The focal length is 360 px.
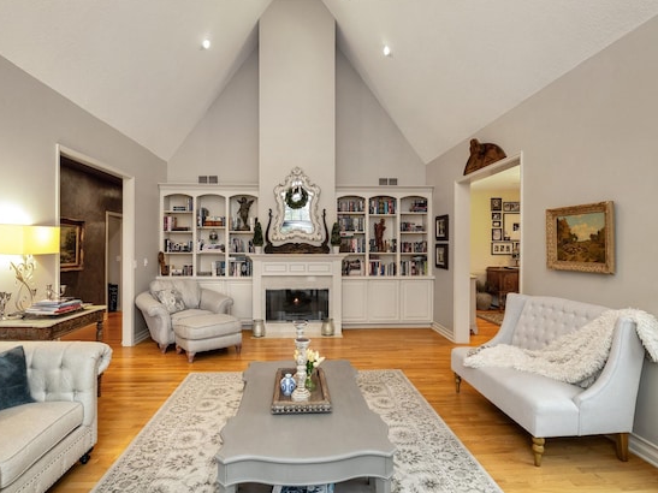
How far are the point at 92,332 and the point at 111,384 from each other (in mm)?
2654

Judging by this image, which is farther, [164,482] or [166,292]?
[166,292]

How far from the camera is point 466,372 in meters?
3.23

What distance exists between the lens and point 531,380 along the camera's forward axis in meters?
2.62

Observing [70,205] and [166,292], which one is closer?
[166,292]

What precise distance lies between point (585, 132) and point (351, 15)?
3636mm

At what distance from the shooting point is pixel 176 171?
20.9ft

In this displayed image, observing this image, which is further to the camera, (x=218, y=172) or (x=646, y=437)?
(x=218, y=172)

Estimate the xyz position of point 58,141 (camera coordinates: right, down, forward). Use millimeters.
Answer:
(-2646, -1028, 3428)

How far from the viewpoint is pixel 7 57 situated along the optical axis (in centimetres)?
280

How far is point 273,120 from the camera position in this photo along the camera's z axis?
5847 mm

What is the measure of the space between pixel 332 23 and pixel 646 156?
4.97 meters

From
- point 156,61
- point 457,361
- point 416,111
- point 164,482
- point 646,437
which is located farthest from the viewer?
point 416,111

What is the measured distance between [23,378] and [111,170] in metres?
3.06

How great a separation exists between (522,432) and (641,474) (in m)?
0.68

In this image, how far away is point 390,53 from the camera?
5.04 metres

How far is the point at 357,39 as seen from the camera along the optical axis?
5.61m

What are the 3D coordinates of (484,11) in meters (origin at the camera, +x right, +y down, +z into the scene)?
(1.42, -2.17, 3.44)

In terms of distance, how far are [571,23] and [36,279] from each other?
497 centimetres

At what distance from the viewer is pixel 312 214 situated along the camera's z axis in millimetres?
5912

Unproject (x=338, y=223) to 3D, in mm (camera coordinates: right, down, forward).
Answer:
(155, -404, 6296)

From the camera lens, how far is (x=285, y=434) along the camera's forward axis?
1.83 m

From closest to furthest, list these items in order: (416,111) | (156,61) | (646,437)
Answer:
1. (646,437)
2. (156,61)
3. (416,111)
